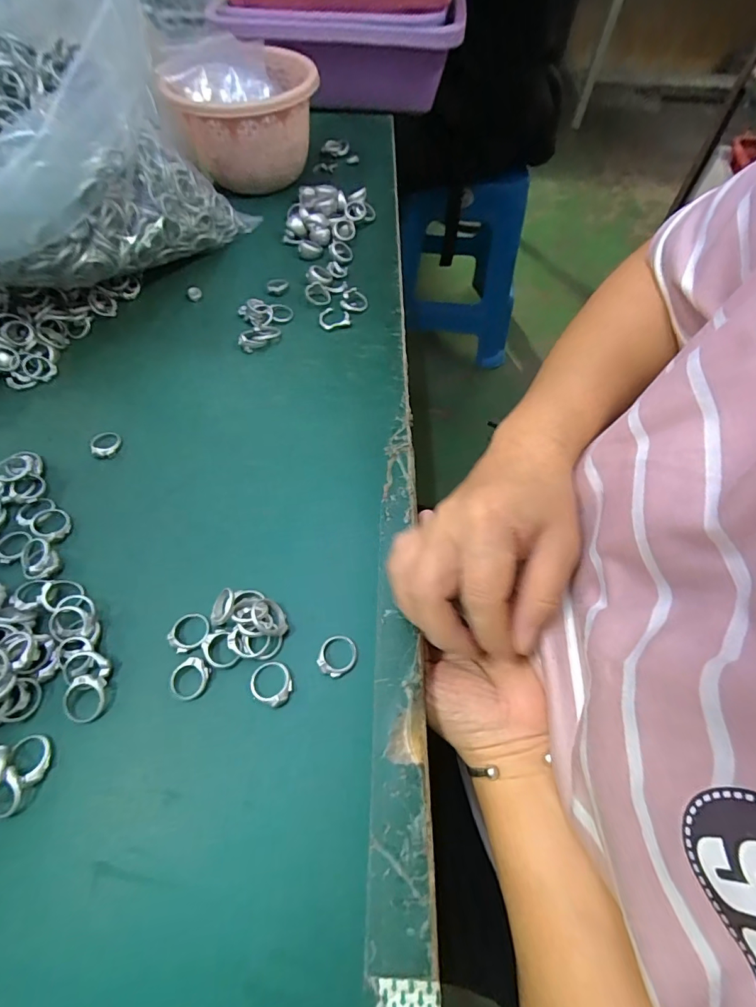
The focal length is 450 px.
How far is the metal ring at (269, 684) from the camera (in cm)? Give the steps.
Opposite edges: (272, 660), (272, 708)
Physical span ≈ 2.5 cm
Span in the image = 708 - 660 = 48 px
Distance from the camera = focal length * physical span / span in the image = 450 * 2.5 / 48 = 23.4 cm
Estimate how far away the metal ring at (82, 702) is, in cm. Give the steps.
Opposite edges: (85, 674), (85, 724)
Physical span ≈ 2.6 cm
Span in the image = 724 - 674 = 50 px
Distance from the camera = focal length * physical span / span in the image = 450 * 2.6 / 50 = 23.4 cm
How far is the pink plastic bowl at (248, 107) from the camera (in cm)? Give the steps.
Opposite edges: (157, 81), (320, 81)
Physical span ≈ 16.3 cm
Span in the image = 320 - 157 = 163 px
Distance from the camera = focal length * physical span / span in the image = 450 * 16.3 / 163 = 45.0 cm
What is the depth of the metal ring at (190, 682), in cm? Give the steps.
Opposite edges: (190, 655), (190, 701)
Physical span ≈ 2.4 cm
Span in the image = 701 - 655 = 46 px
Distance from the camera = focal length * physical span / span in the image = 450 * 2.4 / 46 = 23.5 cm
